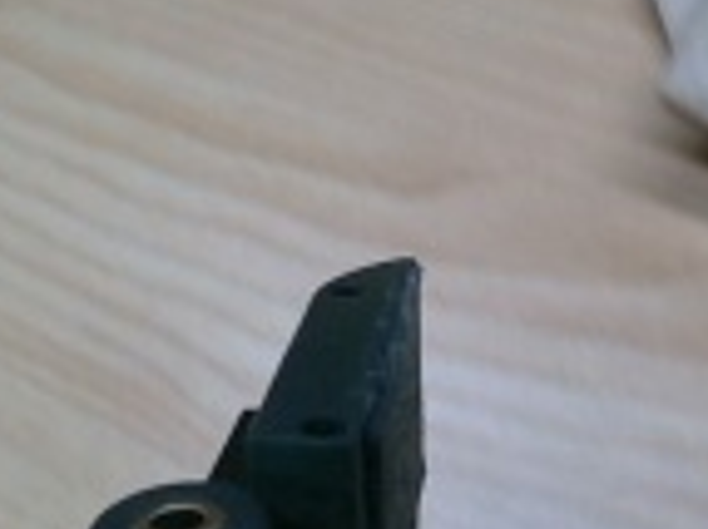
Say the depth of the spot at pixel (274, 205). Reply in plain English. From the look of it, the spot at pixel (274, 205) is 21.9cm from the camera.
Which lies at the greater depth: the spot at pixel (522, 135) or the spot at pixel (651, 328)? Reply in plain English. Comparing the spot at pixel (522, 135) with the spot at pixel (651, 328), the object at greater depth is the spot at pixel (522, 135).
The spot at pixel (175, 373) closer than 10cm to the lens? no
The spot at pixel (591, 234) is less than 9.4cm from camera, true? no
Estimate the camera's range to the spot at pixel (675, 180). Reply in plain English. The camera sees the spot at pixel (675, 180) at a depth of 21.1cm.
